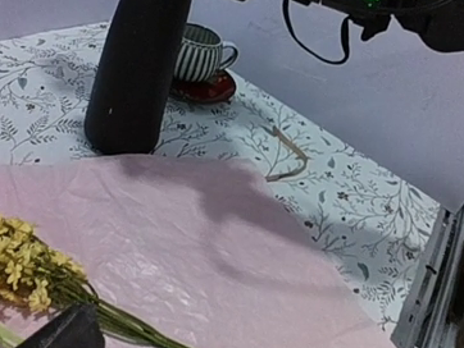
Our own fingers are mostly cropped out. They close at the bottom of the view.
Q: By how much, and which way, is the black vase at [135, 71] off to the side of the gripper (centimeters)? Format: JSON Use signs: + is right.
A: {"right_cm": -15.5}
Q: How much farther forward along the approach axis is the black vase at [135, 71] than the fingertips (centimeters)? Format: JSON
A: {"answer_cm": 36.3}
